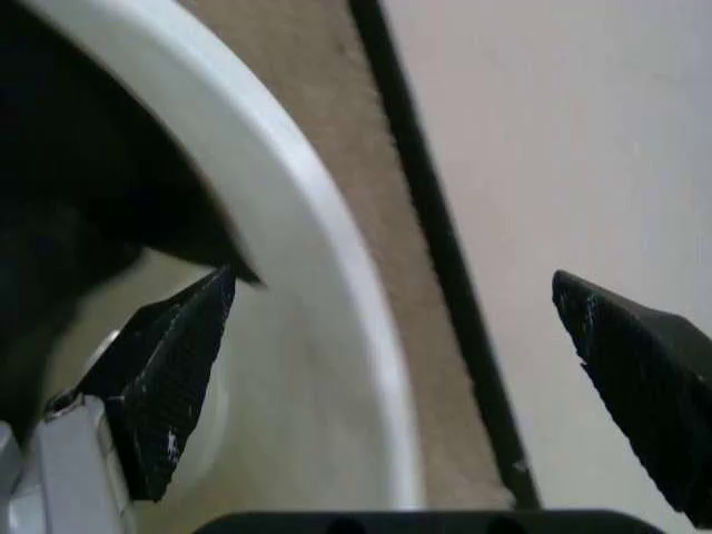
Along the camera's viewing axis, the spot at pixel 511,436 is 43 cm out.
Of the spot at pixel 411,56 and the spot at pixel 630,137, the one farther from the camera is the spot at pixel 411,56.
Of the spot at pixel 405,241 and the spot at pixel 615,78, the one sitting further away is the spot at pixel 405,241.
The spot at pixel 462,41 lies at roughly 32 cm from the camera.
